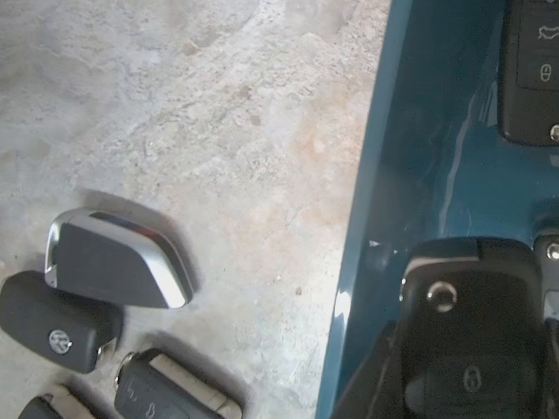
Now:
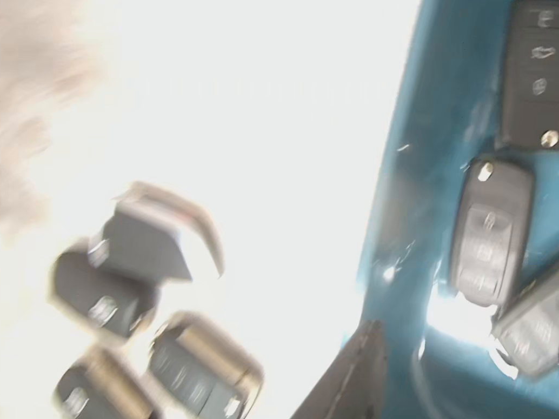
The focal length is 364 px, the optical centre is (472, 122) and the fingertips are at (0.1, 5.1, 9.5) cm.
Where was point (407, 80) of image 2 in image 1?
[388, 63]
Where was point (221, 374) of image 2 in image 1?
[201, 399]
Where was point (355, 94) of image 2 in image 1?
[332, 84]
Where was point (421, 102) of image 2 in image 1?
[406, 91]
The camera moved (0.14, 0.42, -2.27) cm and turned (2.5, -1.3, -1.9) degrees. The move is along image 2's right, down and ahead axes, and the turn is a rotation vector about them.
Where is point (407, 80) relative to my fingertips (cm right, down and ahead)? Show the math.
In image 1: (388, 63)
Lens distortion: small
Corrected for the turn = (388, 63) rotated by (-2.5, 1.3, 1.9) degrees = (399, 77)
Shift in x = 399 - 407 = -8 px, too small to triangulate
Estimated depth ≈ 12.1 cm
Right of the camera = (x - centre x) · depth / focal length = (407 - 472) · 12.1 / 364 = -2.2 cm
Down from the camera = (y - centre y) · depth / focal length = (80 - 122) · 12.1 / 364 = -1.4 cm
Offset = (right, down, depth) - fingertips = (-2.2, -1.4, 12.1) - (0.1, 5.1, 9.5) = (-2.3, -6.5, 2.6) cm
If I closed now, would that point be between the fingertips? no
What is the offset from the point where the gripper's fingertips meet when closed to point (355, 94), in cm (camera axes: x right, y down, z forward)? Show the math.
In image 1: (332, 84)
Lens distortion: small
Corrected for the turn = (332, 84) rotated by (-2.5, 1.3, 1.9) degrees = (343, 96)
Shift in x = 343 - 355 = -12 px
Pixels from centre = 343 - 472 = -129 px
Depth = (focal length · move right - pixels from centre · move ahead) / shift = (364 · 0.14 - (-129) · (-2.27)) / (-12) = (50.96 - 292.83) / (-12) = -241.87 / (-12) = 20.2 cm
Right of the camera ≈ -6.5 cm
Down from the camera ≈ -1.4 cm
Offset = (right, down, depth) - fingertips = (-6.5, -1.4, 20.2) - (0.1, 5.1, 9.5) = (-6.6, -6.5, 10.7) cm
If I closed now, would that point be between the fingertips? no
